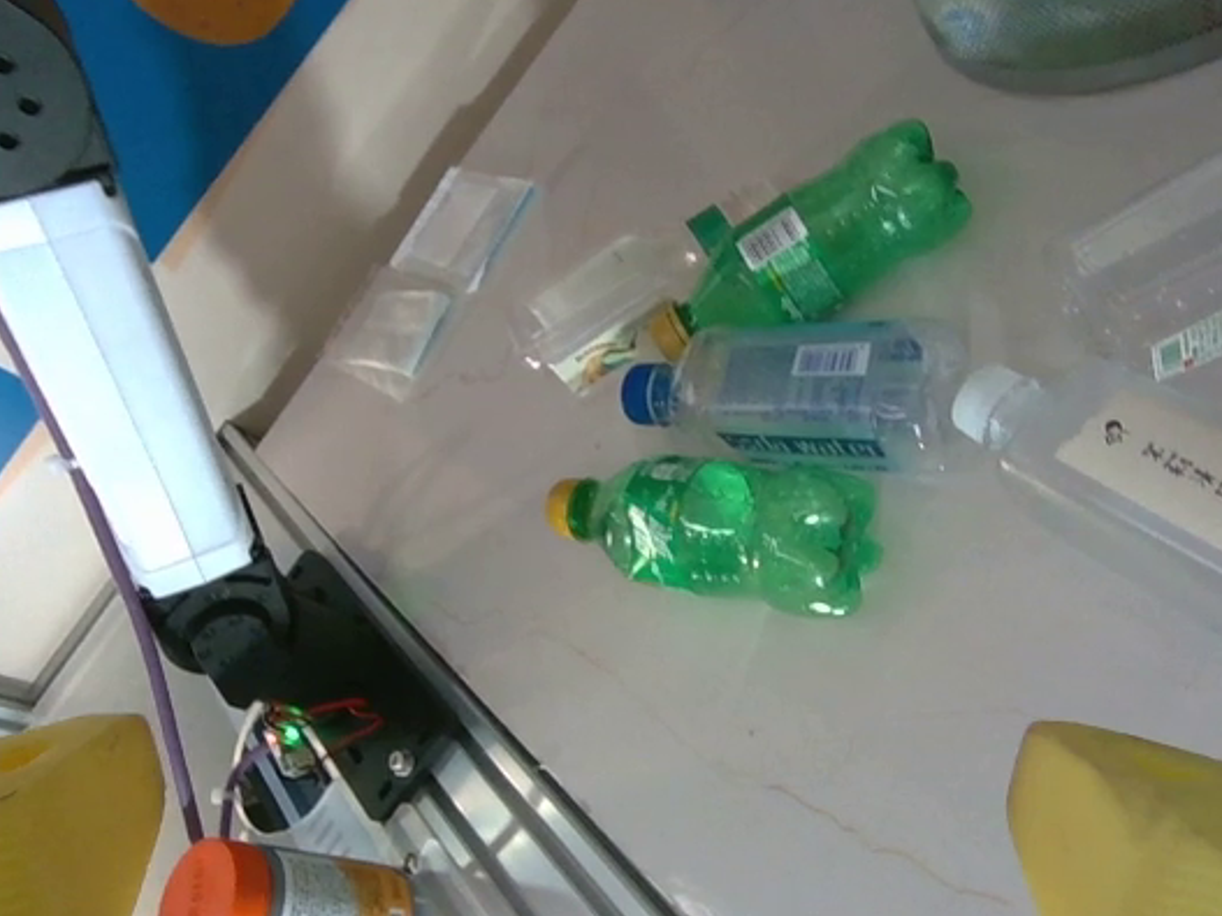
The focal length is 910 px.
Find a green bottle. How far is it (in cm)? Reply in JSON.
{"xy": [745, 532], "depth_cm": 37.7}
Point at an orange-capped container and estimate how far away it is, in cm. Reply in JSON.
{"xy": [288, 914], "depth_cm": 38.3}
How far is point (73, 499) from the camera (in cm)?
72.6
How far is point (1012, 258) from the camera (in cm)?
41.8
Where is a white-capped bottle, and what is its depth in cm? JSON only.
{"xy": [1135, 462], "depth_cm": 29.4}
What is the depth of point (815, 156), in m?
0.52
